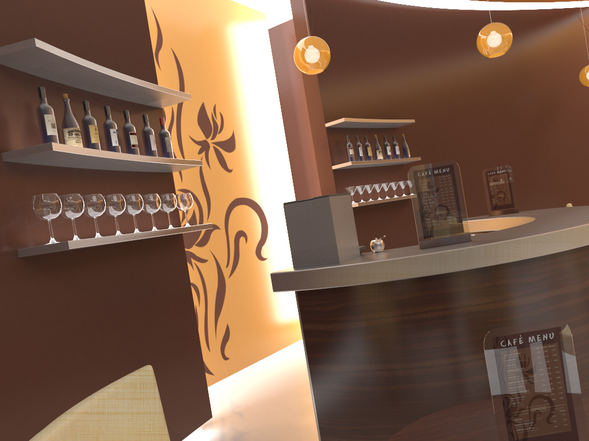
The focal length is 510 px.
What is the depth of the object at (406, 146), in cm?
600.4
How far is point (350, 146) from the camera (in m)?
5.28
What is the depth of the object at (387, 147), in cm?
578.8
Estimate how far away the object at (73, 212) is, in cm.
240.5
